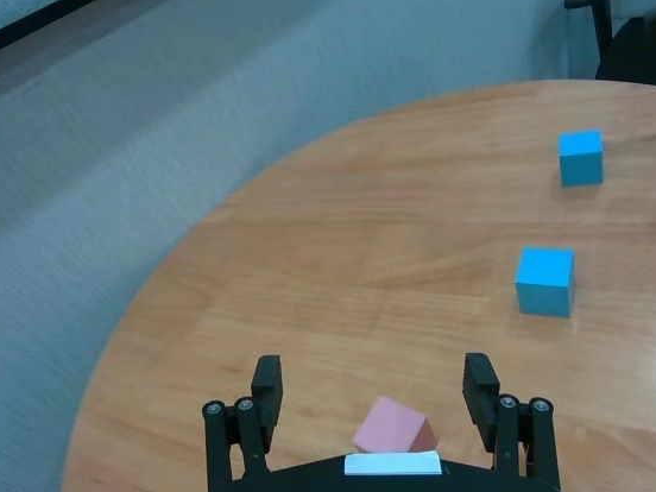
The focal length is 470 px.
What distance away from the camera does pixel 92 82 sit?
44.2 cm

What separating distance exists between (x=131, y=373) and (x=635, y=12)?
4.623 ft

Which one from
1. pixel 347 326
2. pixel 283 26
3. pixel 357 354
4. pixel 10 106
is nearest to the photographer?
pixel 357 354

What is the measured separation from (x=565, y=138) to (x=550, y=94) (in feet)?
0.445

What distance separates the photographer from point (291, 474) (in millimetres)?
105

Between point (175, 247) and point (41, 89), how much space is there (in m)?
0.199

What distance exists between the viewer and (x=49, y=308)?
454 millimetres

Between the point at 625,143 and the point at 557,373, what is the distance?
0.228 meters

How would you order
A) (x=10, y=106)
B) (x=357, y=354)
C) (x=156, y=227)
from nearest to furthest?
(x=357, y=354)
(x=10, y=106)
(x=156, y=227)

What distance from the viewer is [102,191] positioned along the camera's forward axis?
47.0cm

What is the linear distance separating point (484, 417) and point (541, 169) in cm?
30.7

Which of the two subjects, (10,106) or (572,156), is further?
(10,106)

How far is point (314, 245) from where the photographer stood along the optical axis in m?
0.437

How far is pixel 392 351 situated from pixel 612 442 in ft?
0.443

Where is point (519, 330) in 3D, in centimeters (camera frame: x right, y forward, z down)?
(12.1, 29.1, 5.4)

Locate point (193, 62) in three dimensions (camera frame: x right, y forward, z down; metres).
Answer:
(-0.147, 0.509, -0.200)

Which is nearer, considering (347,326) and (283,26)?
(347,326)

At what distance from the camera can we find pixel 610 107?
0.418 m

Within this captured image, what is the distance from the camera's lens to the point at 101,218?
1.554 feet

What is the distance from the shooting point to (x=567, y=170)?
356mm

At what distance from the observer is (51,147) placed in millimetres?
429

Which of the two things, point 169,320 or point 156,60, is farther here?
point 156,60

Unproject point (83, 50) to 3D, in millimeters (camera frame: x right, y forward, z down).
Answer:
(-225, 431, -180)
